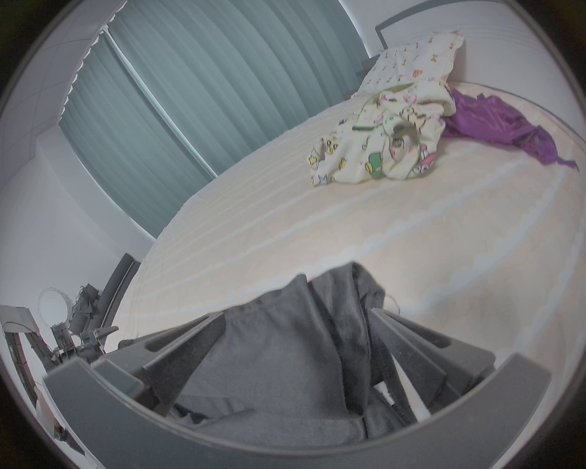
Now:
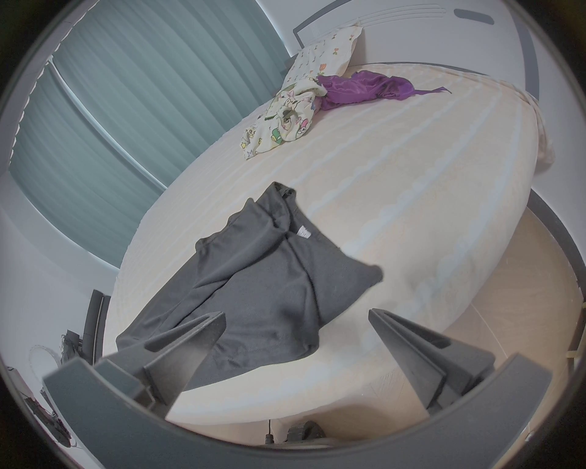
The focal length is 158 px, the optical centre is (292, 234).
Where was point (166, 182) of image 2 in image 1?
[217, 169]
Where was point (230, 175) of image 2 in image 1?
[286, 203]
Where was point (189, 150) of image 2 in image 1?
[245, 142]
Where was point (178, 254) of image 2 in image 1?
[194, 304]
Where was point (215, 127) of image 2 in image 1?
[277, 122]
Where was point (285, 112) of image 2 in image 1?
[397, 127]
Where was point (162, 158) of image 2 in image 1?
[217, 144]
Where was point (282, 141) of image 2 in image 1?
[381, 175]
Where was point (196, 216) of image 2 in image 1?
[227, 255]
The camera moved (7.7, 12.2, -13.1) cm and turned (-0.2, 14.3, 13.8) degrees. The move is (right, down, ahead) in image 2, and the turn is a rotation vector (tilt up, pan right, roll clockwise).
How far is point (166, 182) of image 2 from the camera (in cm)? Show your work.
In image 1: (217, 169)
Lens distortion: too large to triangulate
Depth by eye ≈ 132.8 cm
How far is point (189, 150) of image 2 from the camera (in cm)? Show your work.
In image 1: (245, 142)
Lens distortion: too large to triangulate
Depth by eye ≈ 125.9 cm
